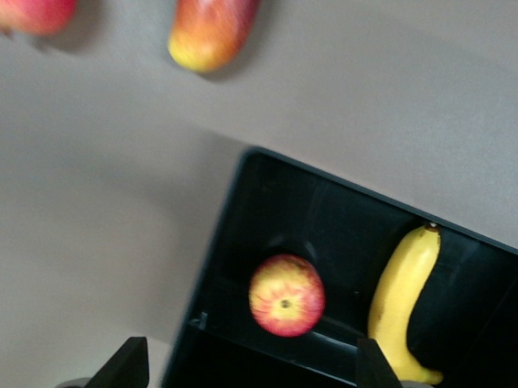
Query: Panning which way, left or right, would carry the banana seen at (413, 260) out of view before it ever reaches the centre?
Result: Left.
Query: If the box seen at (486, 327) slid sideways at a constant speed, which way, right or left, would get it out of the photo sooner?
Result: Right.
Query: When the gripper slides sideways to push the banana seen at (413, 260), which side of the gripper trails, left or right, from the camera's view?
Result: Left.
